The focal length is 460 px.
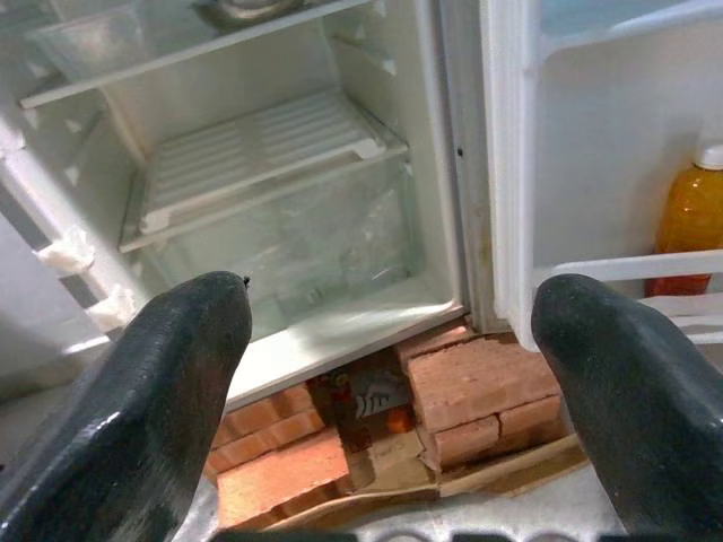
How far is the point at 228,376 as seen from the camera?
92 millimetres

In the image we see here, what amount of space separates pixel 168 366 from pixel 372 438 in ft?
2.688

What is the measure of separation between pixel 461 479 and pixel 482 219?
410mm

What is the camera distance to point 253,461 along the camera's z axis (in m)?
0.767

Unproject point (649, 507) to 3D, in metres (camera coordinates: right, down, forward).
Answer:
(0.041, 0.035, 0.067)

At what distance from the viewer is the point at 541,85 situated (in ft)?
1.291

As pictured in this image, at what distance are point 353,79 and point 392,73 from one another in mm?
169

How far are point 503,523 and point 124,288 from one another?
62.5 cm

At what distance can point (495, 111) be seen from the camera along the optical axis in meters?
0.417

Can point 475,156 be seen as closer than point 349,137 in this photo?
Yes

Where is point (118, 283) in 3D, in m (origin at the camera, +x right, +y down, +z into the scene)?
(-0.277, 0.015, 0.517)

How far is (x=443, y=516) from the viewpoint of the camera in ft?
2.339

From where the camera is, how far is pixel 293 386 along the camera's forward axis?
707mm

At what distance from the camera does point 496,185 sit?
472 millimetres

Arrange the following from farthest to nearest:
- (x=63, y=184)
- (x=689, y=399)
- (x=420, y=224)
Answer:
(x=420, y=224) → (x=63, y=184) → (x=689, y=399)

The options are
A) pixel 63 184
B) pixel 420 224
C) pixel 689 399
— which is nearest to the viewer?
pixel 689 399

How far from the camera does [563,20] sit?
0.351m

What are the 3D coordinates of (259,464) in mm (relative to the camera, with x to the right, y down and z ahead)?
(-174, 321, 760)

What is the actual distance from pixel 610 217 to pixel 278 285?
1.445 feet

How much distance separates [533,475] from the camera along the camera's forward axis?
72.9 centimetres

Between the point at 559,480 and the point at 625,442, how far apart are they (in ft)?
2.514

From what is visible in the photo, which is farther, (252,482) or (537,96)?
(252,482)

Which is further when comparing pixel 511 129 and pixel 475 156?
pixel 475 156
